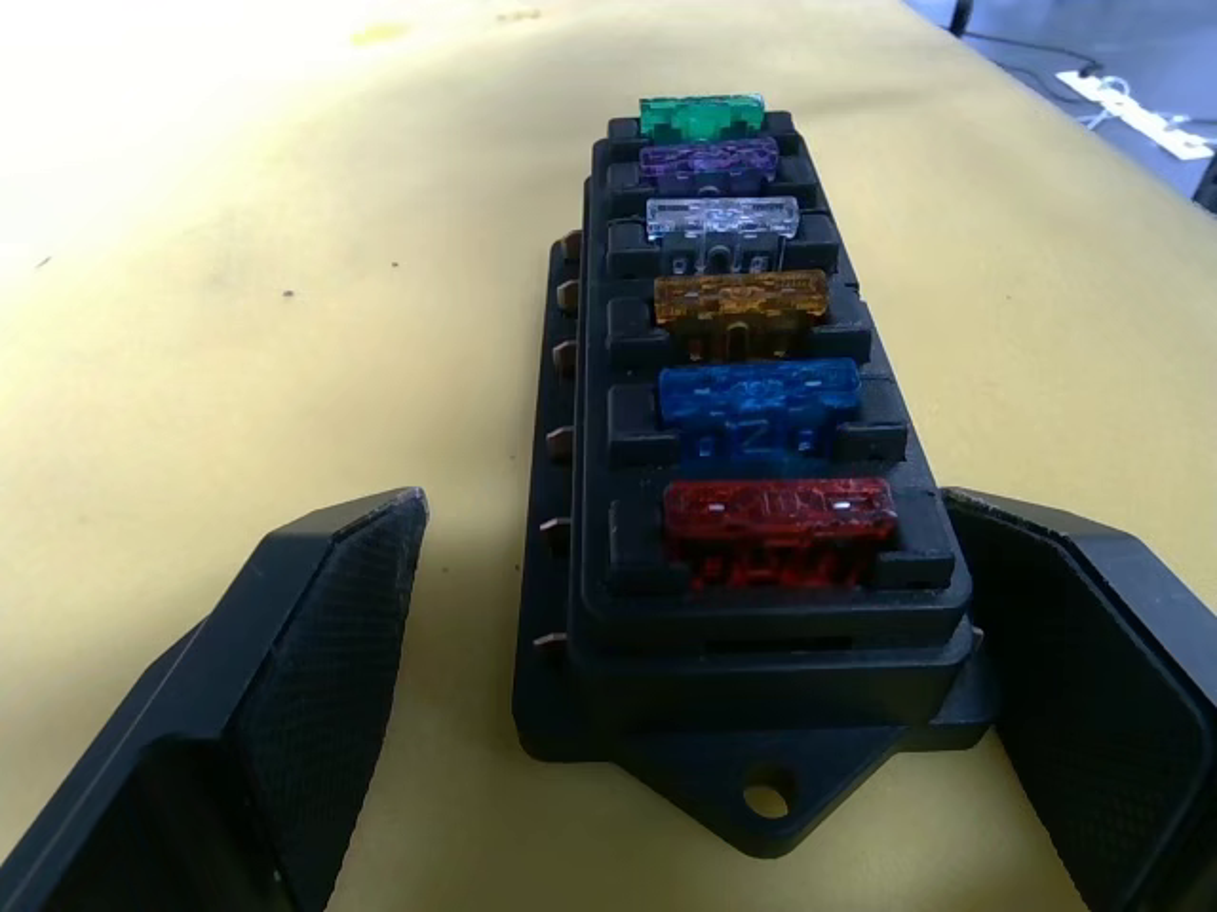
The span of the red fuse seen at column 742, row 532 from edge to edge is one centimetre.
